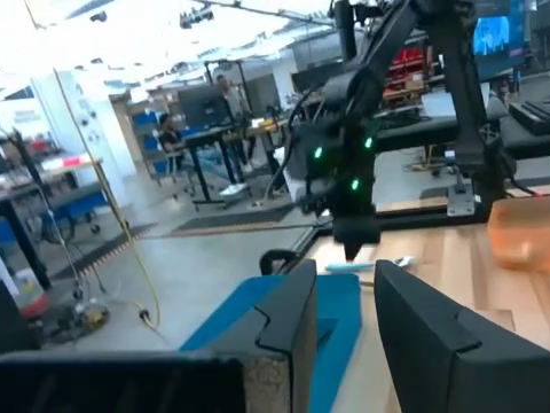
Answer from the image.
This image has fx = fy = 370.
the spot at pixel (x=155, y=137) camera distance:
5.46 m.
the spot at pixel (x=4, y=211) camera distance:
3.04 m.
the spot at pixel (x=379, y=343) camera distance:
0.45 m.
